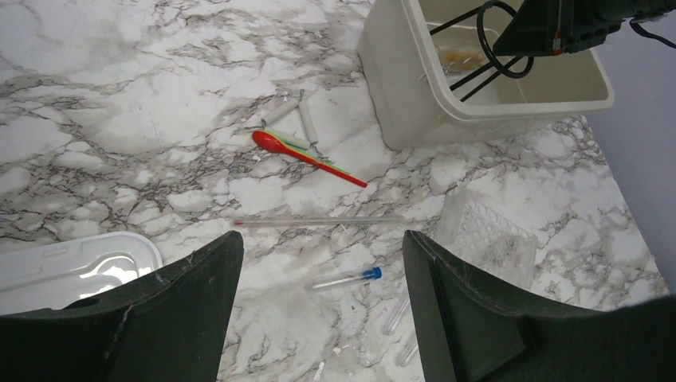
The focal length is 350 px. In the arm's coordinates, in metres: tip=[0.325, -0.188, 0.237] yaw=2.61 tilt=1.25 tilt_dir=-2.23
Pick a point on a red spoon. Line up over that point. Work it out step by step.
Red spoon: pixel (266, 139)
Going straight down, the gripper lands at: (246, 285)
Error right in the image: about 0.005 m
Error up in the image: about 0.156 m
Image right, in the arm's axes = (cos(yaw), sin(yaw)) = (cos(2.61), sin(2.61)) = (-0.862, 0.507)
Image up, in the arm's axes = (-sin(yaw), cos(yaw)) = (-0.507, -0.862)
Move = error right * image right + error up * image up = 0.005 * (-0.862, 0.507) + 0.156 * (-0.507, -0.862) = (-0.083, -0.132) m
New position = tip + move = (0.325, -0.188) + (-0.083, -0.132) = (0.242, -0.320) m
Length of the move = sqrt((-0.083)^2 + (-0.132)^2) = 0.156 m
Lined up to begin with (within 0.02 m)? 0.156 >= 0.02, so no
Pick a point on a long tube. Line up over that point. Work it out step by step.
Long tube: pixel (269, 222)
Going straight down, the gripper lands at: (246, 285)
Error right in the image: about 0.016 m
Error up in the image: about 0.065 m
Image right, in the arm's axes = (cos(yaw), sin(yaw)) = (cos(2.61), sin(2.61)) = (-0.862, 0.507)
Image up, in the arm's axes = (-sin(yaw), cos(yaw)) = (-0.507, -0.862)
Move = error right * image right + error up * image up = 0.016 * (-0.862, 0.507) + 0.065 * (-0.507, -0.862) = (-0.047, -0.048) m
New position = tip + move = (0.325, -0.188) + (-0.047, -0.048) = (0.278, -0.236) m
Length of the move = sqrt((-0.047)^2 + (-0.048)^2) = 0.067 m
Lined up to begin with (within 0.02 m)? 0.067 >= 0.02, so no
